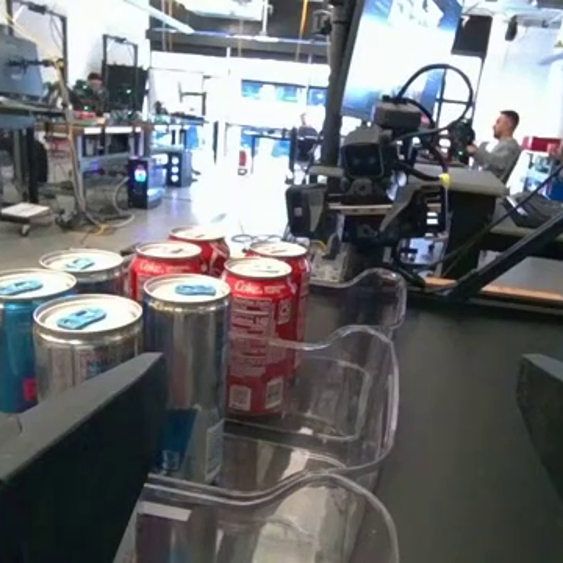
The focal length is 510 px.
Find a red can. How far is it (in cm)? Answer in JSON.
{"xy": [257, 276], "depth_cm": 39.7}
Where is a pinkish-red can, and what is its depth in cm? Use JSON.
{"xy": [200, 235], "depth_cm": 48.6}
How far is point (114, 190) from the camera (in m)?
4.010
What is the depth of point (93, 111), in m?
3.870
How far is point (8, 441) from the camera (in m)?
0.066
